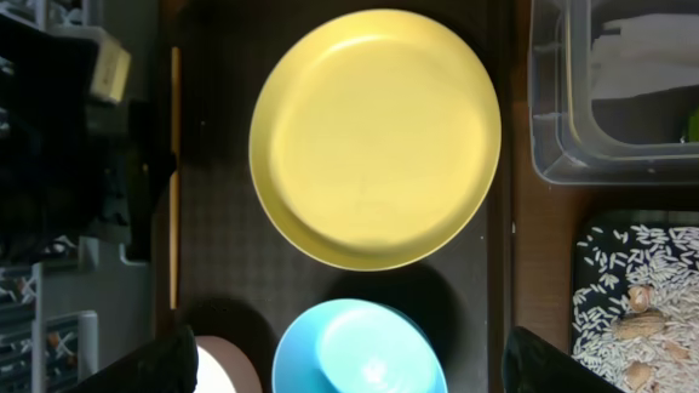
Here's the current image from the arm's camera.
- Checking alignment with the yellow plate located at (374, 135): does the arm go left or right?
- Right
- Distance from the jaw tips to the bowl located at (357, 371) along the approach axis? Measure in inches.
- 5.9 inches
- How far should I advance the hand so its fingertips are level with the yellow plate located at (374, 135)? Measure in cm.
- 22.0 centimetres
